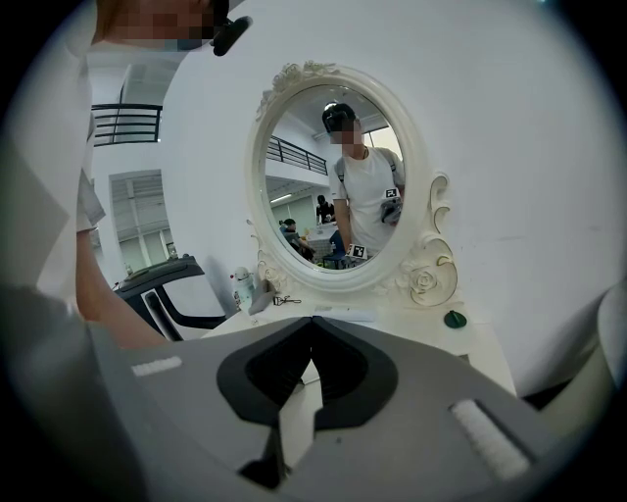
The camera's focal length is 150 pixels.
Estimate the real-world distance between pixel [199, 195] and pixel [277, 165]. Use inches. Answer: About 149.7 in.
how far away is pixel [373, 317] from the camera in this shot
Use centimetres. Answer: About 34.3 cm.
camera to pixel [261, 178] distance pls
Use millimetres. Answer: About 503 mm.
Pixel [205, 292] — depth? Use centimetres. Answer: About 72.0 cm.
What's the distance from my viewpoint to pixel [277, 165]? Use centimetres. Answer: About 395.3 cm.
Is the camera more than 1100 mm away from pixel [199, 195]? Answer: Nope.
